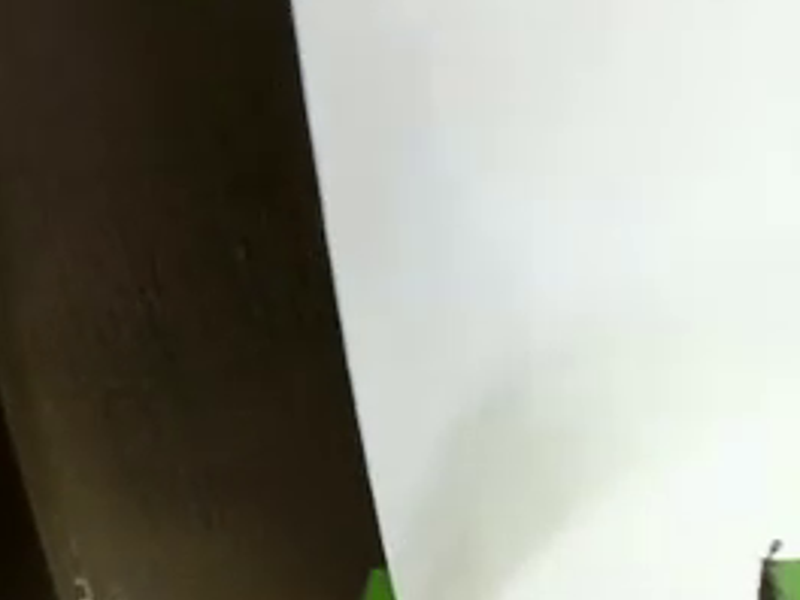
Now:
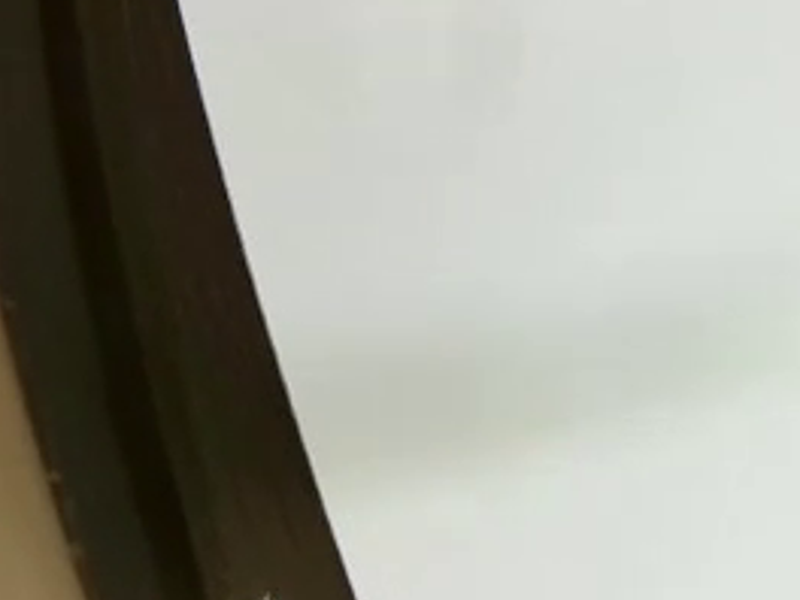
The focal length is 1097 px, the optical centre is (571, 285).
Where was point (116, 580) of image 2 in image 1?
out of view
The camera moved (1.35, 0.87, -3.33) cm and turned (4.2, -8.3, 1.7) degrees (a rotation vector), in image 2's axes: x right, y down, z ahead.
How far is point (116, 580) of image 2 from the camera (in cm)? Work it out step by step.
Same point in image 1: out of view, so can't triangulate
Depth by eye ≈ 20.5 cm
